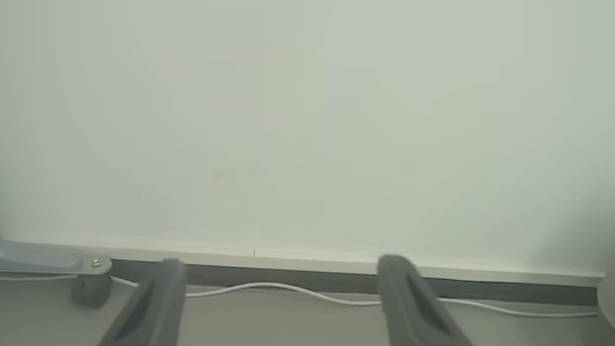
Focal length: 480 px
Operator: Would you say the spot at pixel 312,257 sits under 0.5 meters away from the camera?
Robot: No.
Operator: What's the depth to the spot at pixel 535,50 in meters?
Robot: 0.676 meters.
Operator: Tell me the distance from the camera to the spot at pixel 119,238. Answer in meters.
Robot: 0.795 meters.
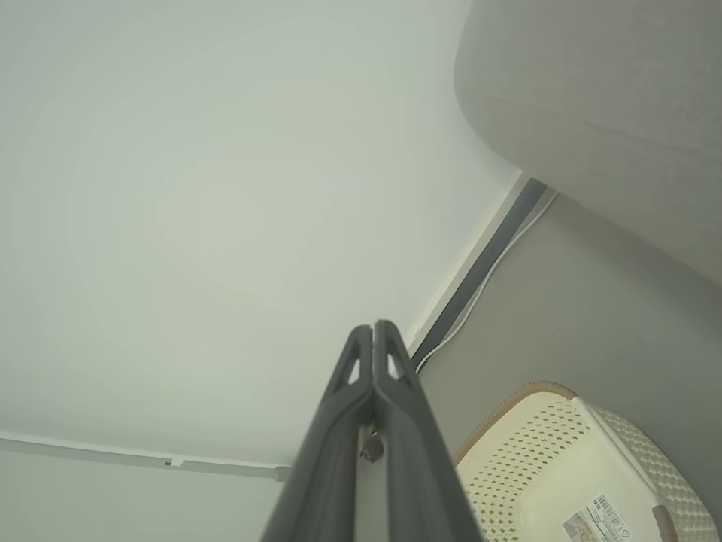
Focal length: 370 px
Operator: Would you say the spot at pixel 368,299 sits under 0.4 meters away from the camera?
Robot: No.
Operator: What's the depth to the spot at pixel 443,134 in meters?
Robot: 0.656 meters.
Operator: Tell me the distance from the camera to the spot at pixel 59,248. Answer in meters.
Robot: 0.625 meters.
